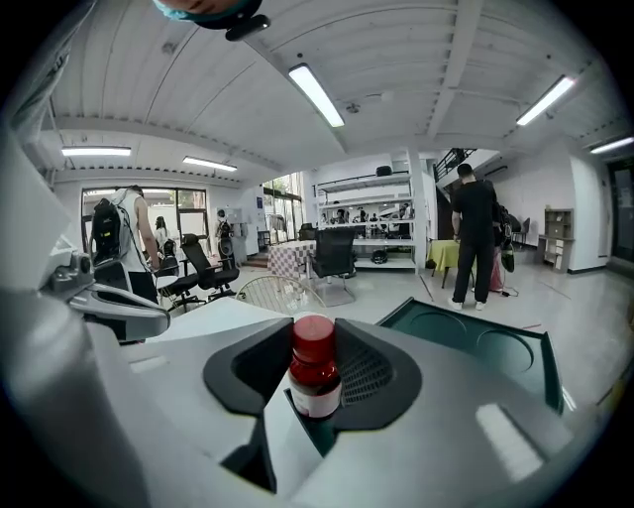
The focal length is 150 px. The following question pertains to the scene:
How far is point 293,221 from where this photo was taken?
20.875 feet

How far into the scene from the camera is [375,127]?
8.101ft

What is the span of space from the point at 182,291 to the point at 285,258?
64.45 inches

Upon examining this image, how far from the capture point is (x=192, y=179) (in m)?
3.683

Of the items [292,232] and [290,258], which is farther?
[292,232]

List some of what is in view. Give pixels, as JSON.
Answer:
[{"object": "box", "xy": [475, 346]}, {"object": "bottle", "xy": [315, 387]}, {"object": "person", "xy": [475, 233]}]

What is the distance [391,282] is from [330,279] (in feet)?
3.699

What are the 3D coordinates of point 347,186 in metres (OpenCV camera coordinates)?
(0.749, -1.443, 3.229)

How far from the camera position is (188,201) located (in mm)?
3956

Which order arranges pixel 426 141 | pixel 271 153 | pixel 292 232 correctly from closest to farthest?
pixel 426 141 → pixel 271 153 → pixel 292 232

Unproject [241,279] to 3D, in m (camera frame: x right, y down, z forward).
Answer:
(-1.785, 0.724, 3.450)

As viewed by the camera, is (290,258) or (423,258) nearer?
(290,258)

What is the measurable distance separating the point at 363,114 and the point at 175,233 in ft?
18.176

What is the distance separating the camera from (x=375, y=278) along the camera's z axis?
108.80 inches

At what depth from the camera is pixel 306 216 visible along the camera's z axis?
6.101m

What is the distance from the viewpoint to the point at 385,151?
9.825 ft

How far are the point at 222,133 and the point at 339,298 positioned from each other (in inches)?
142.55

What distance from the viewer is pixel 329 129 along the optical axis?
7.862 ft
